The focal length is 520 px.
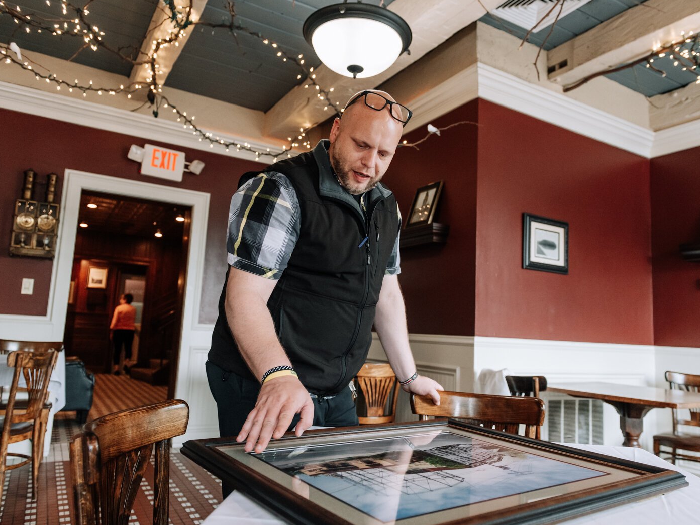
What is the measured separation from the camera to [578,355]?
12.4 feet

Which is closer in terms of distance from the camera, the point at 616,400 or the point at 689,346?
the point at 616,400

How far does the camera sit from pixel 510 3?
10.8ft

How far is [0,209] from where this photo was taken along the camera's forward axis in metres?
4.15

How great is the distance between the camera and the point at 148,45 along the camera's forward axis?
150 inches

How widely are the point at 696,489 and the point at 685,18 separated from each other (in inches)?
123

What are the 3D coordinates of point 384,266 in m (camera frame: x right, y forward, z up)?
(0.10, 1.50, -0.01)

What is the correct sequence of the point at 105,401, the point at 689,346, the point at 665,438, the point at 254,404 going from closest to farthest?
1. the point at 254,404
2. the point at 665,438
3. the point at 689,346
4. the point at 105,401

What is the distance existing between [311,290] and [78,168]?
391cm

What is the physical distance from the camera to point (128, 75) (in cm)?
473

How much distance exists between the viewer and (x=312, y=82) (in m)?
4.17

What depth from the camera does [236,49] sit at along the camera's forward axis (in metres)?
4.08

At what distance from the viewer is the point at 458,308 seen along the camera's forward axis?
3486mm

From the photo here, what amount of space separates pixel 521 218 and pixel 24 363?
322 cm

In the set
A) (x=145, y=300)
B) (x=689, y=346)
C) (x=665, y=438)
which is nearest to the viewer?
(x=665, y=438)

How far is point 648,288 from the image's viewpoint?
14.2 ft

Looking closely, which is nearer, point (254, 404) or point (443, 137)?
point (254, 404)

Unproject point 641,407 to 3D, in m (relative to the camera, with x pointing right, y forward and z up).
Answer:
(1.62, 2.81, -0.81)

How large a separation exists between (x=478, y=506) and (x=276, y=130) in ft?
16.0

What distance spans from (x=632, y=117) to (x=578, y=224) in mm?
1209

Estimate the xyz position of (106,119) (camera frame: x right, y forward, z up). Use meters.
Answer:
(-2.12, 4.55, 1.25)

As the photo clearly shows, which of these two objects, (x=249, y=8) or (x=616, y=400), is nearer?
(x=616, y=400)

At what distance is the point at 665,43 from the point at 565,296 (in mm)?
1790
